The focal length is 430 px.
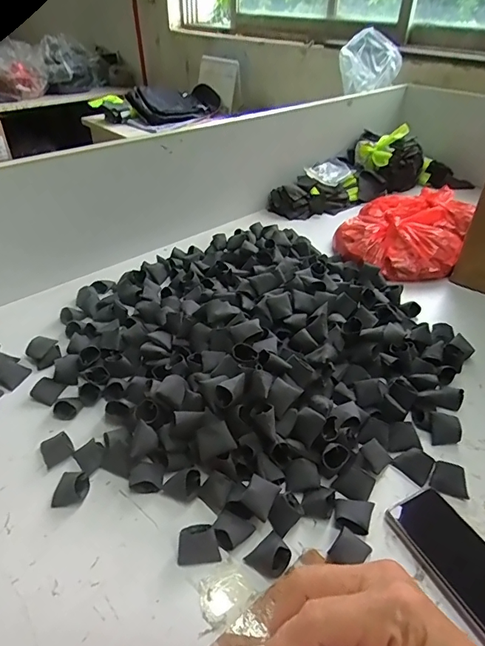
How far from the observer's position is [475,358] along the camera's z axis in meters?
0.717

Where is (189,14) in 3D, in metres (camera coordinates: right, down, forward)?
(-0.268, -1.563, 2.200)

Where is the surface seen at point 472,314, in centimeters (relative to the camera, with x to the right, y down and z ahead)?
(42.7, -1.6, 80.9)

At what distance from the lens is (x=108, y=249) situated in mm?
1130

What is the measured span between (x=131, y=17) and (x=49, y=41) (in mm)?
458

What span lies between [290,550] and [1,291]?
0.923m

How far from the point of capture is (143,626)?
41.6 centimetres

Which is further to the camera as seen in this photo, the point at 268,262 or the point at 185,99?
the point at 185,99

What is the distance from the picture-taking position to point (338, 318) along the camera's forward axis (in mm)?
715

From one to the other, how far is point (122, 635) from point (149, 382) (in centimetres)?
28.4

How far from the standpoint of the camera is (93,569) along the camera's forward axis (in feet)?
1.494

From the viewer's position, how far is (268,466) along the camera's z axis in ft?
1.713

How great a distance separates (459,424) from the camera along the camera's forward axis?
591mm

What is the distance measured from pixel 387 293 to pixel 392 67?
826mm

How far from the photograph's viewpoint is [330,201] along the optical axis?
116.9cm

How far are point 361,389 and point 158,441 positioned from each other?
0.955 feet

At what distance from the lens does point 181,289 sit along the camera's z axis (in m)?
0.841

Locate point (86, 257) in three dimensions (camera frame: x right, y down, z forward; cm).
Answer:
(-40.4, -16.9, 112.2)

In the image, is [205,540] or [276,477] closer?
[205,540]

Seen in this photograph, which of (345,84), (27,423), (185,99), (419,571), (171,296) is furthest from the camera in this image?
(185,99)

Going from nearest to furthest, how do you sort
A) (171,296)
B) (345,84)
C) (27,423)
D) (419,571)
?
(419,571) → (27,423) → (171,296) → (345,84)

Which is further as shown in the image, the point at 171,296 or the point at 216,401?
the point at 171,296

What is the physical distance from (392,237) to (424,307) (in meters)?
0.187
